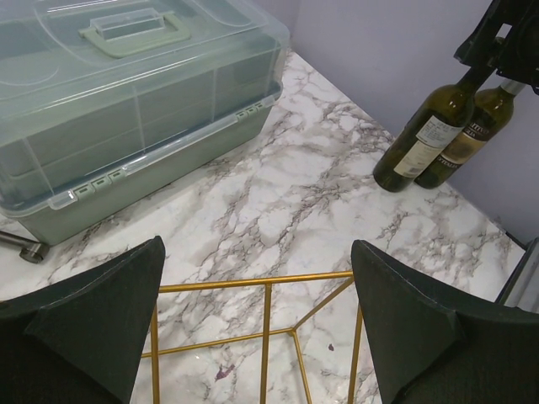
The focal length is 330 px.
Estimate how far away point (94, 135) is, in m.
0.342
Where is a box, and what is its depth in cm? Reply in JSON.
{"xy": [119, 86], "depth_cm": 33.0}
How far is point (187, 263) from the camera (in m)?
0.462
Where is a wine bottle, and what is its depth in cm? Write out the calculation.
Pixel: (444, 114)
Opposite edges: (417, 111), (452, 139)
Apparent size = √((452 - 417)² + (139 - 111)²) = 45 px
Real size ≈ 7.0 cm
Distance = focal length × real size / apparent size = 330 × 7.0 / 45 = 51.3 cm
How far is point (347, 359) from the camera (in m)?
0.442
